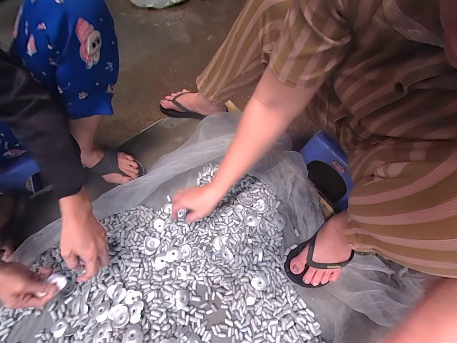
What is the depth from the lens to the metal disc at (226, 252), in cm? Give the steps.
Opposite edges: (221, 247), (231, 260)
Real size across the view ≈ 4.0 cm
Apparent size = √((231 − 221)² + (260 − 247)²) = 16 px
Focal length ≈ 200 px
Depth = focal length × real size / apparent size = 200 × 4.0 / 16 = 50.0 cm
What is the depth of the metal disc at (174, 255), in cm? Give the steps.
Opposite edges: (165, 255), (181, 255)
Real size across the view ≈ 4.0 cm
Apparent size = 181 − 165 = 16 px
Depth = focal length × real size / apparent size = 200 × 4.0 / 16 = 50.0 cm
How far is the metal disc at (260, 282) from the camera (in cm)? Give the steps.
Opposite edges: (250, 282), (267, 282)
Real size across the view ≈ 3.9 cm
Apparent size = 267 − 250 = 17 px
Depth = focal length × real size / apparent size = 200 × 3.9 / 17 = 45.9 cm
